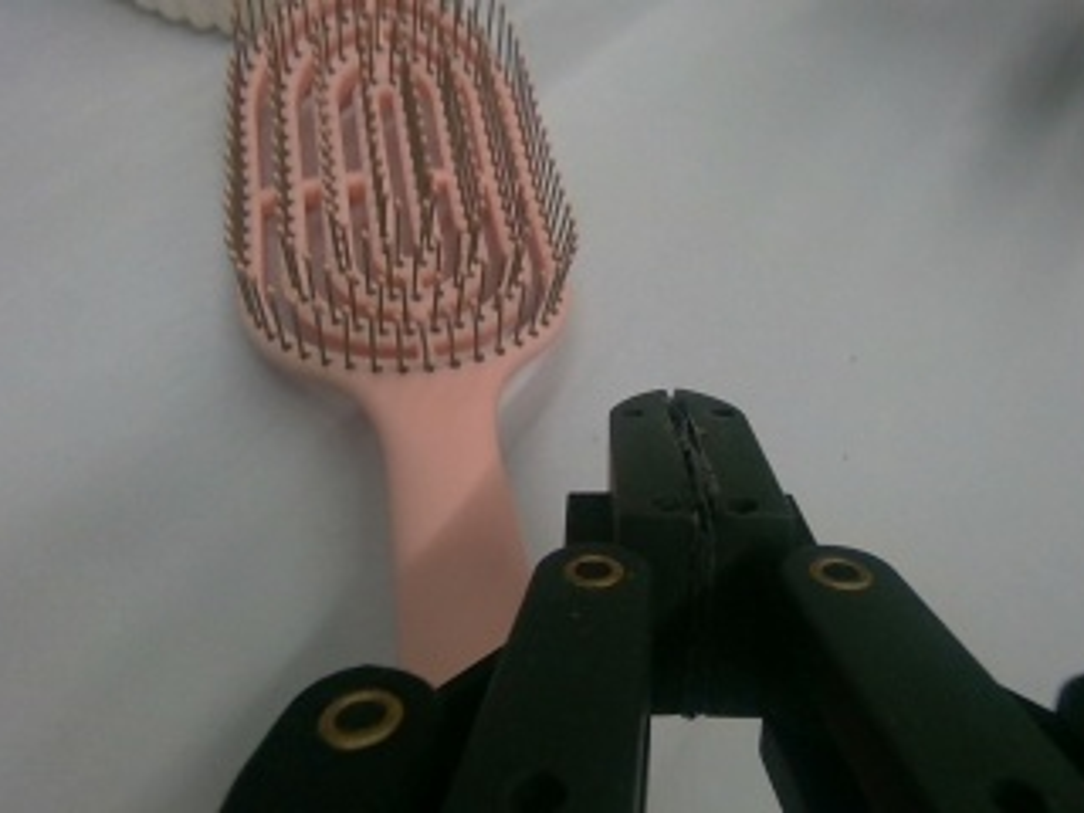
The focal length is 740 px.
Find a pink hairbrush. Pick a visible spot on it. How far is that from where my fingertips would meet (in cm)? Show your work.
Where the fingertips would meet: pixel (669, 455), depth ≈ 11.4 cm
Pink hairbrush: pixel (404, 228), depth ≈ 16.6 cm
Forward = object depth − fingertip depth = 16.6 − 11.4 = 5.2 cm
Right of the fingertips ≈ -5.5 cm
Down from the fingertips ≈ -4.8 cm
Straight-line distance = √(forward² + right² + down²) = √(5.2² + (-5.5)² + (-4.8)²) = 9.0 cm
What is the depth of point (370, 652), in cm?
13.6
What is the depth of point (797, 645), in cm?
6.7
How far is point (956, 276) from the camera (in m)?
0.215
